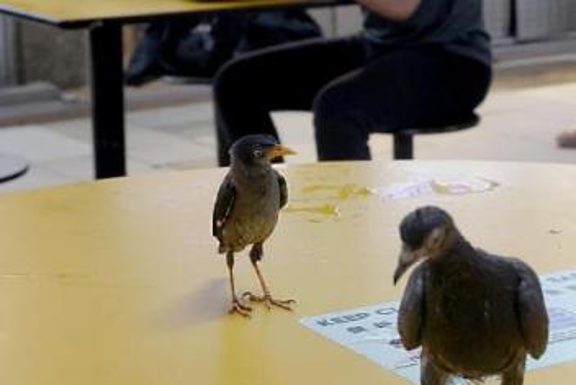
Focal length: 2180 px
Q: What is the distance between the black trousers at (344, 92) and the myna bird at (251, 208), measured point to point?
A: Around 1.86 m.
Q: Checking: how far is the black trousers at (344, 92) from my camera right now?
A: Around 4.59 m.
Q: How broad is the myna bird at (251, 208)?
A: Around 0.08 m.
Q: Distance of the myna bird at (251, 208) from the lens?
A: Around 2.75 m.
